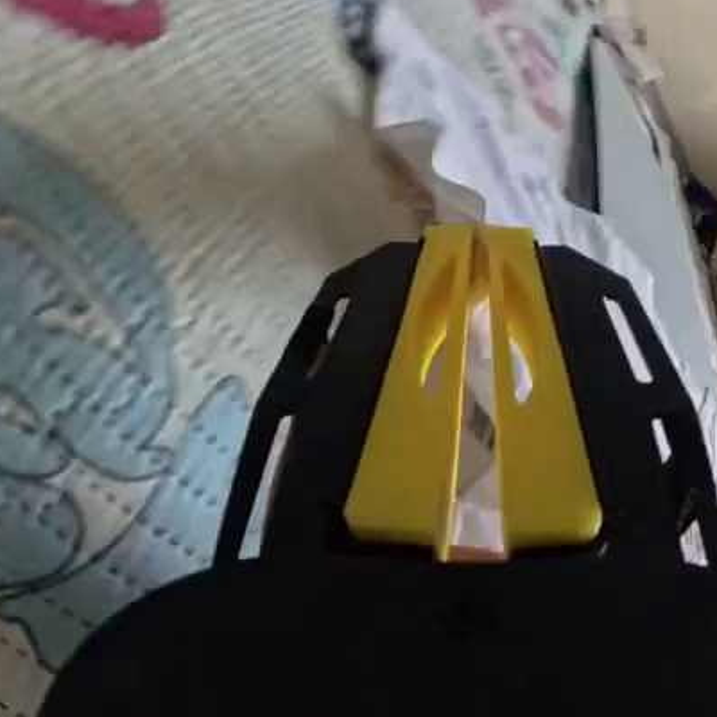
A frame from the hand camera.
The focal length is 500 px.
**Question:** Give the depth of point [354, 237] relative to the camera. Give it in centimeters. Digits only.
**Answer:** 38.7

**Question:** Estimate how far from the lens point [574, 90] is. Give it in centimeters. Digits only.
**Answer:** 107.9

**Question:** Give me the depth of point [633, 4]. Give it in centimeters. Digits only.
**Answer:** 239.3

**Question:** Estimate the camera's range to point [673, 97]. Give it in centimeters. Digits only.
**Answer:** 273.7

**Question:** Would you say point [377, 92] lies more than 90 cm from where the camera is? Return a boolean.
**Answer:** false

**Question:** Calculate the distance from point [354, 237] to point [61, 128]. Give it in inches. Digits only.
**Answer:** 8.8

